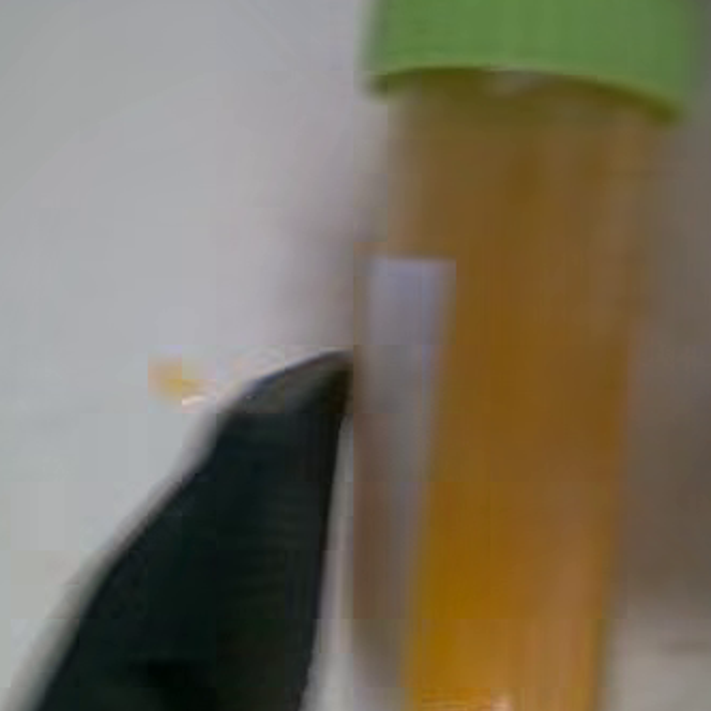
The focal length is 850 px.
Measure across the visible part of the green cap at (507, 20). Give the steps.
Physical span ~ 3.5 cm
Edges: (375, 9), (701, 38)
Apparent span = sqrt((701 - 375)**2 + (38 - 9)**2) = 327 px
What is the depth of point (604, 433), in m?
0.089
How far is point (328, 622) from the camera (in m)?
0.101
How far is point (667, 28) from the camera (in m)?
0.085
